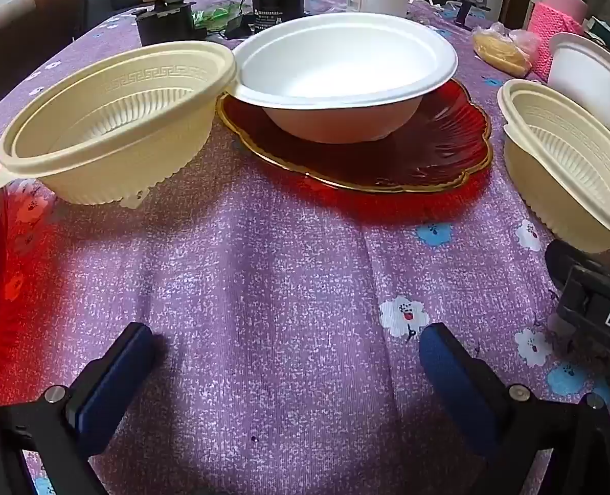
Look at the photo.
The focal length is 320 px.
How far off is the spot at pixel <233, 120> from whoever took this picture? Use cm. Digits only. 14.7
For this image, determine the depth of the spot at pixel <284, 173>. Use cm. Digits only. 16.0
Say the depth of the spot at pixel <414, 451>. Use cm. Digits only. 9.0
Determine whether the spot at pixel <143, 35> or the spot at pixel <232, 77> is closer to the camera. spot at pixel <232, 77>
